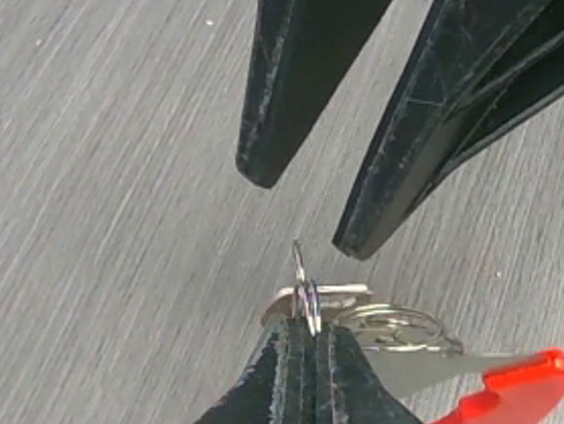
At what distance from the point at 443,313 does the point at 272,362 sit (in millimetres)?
234

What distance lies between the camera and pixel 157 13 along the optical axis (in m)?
0.436

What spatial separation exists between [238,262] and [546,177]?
149 mm

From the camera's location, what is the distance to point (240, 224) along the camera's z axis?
36.9 cm

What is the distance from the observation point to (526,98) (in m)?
0.164

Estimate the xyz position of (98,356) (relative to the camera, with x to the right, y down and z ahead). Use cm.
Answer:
(-7.8, 6.2, 34.3)

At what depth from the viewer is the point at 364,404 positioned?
99 millimetres

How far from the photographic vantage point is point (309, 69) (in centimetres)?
16.3

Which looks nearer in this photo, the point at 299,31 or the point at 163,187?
the point at 299,31

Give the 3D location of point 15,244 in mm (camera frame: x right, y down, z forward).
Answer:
(-122, 15, 373)

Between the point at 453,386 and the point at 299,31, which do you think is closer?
the point at 299,31

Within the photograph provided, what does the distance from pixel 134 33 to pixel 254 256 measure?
149 millimetres

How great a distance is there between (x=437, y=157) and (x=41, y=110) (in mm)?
296

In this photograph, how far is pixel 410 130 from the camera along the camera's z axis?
144 millimetres

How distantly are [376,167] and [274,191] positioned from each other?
0.225m

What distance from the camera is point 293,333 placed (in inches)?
5.30

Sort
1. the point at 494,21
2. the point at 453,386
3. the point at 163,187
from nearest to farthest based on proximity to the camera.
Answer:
1. the point at 494,21
2. the point at 453,386
3. the point at 163,187

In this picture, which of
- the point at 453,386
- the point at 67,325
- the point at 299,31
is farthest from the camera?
the point at 67,325

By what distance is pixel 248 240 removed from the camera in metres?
0.364

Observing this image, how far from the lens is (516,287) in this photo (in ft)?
1.125

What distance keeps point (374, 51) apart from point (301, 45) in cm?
26.6

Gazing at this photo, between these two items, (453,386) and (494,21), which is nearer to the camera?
(494,21)

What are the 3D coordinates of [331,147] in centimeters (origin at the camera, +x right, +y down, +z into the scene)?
(2.4, -3.1, 38.6)
